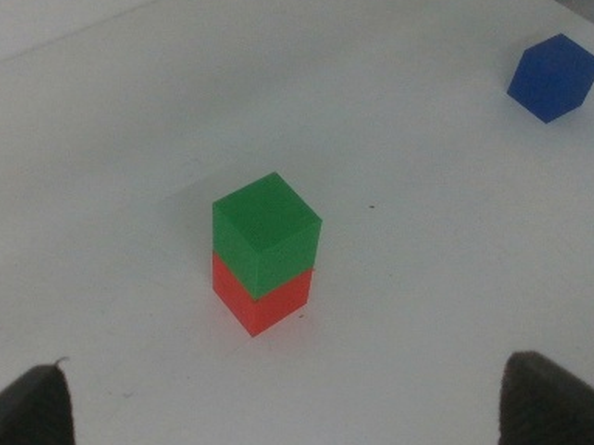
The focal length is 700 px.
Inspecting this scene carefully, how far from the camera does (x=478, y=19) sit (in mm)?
765

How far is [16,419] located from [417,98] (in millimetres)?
622

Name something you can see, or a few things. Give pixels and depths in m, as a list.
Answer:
- blue cube [556,76]: 0.624 m

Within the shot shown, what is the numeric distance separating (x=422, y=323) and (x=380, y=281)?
4.5cm

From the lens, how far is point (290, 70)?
2.313 feet

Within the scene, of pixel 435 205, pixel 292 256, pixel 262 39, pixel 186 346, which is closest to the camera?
pixel 292 256

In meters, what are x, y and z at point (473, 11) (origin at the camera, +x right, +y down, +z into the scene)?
(0.190, -0.227, 0.773)

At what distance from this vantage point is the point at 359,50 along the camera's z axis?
28.57 inches

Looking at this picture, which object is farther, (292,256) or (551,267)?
(551,267)

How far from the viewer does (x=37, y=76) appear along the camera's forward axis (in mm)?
677

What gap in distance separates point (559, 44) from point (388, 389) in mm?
359

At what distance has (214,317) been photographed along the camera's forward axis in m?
0.51

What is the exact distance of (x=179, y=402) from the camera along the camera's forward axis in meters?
0.47

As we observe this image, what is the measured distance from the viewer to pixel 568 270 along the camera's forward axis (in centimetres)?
56.3

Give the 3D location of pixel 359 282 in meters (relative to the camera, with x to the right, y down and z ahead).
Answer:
(0.047, 0.046, 0.541)

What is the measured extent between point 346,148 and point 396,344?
0.660ft

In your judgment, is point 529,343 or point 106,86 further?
point 106,86

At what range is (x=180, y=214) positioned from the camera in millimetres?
581
